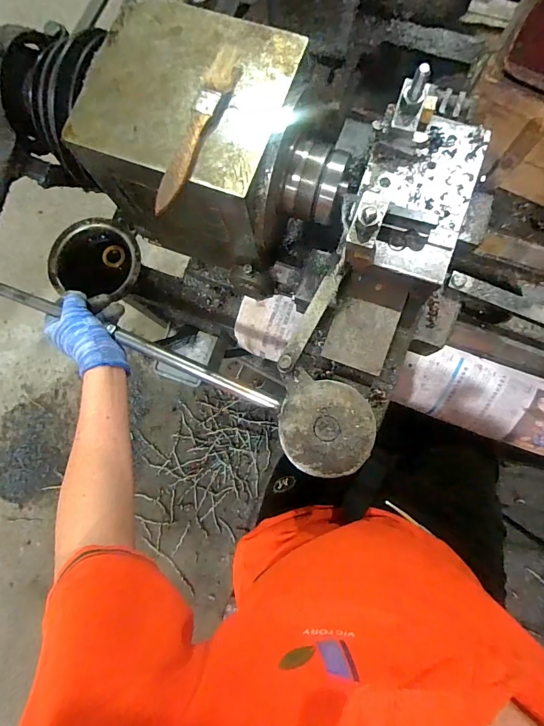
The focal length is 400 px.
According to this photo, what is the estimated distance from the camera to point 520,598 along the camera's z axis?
47.11 inches

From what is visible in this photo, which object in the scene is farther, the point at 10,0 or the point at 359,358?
the point at 10,0

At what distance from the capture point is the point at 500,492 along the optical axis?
122.4 centimetres

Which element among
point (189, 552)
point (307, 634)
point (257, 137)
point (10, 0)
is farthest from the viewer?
point (10, 0)

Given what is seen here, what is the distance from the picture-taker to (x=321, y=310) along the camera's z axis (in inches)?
16.79

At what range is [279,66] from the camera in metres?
0.336

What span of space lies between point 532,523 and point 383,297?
113.7cm

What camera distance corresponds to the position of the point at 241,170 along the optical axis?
0.326 meters

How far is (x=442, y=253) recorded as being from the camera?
1.333 ft

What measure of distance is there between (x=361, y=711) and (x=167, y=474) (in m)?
1.216

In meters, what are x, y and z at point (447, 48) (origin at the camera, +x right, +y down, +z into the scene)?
(0.293, -0.526, 0.665)

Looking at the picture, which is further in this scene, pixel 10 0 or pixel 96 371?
pixel 10 0

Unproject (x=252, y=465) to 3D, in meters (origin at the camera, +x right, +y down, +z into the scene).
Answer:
(-0.064, 0.334, 1.291)

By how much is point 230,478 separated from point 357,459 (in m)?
0.940

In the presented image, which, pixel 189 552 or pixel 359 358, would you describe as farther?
pixel 189 552

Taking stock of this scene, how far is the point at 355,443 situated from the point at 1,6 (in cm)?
219.7

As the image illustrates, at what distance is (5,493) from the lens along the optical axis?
4.356 ft

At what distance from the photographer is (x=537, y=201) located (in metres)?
0.593

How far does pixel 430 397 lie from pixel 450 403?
3.1cm

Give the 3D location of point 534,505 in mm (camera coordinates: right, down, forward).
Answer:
(795, 431, 1205)

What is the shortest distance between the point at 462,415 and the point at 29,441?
136.2 cm

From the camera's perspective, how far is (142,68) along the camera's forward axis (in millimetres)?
345

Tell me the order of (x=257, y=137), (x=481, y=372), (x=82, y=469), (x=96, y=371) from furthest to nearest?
(x=481, y=372) > (x=96, y=371) > (x=82, y=469) > (x=257, y=137)
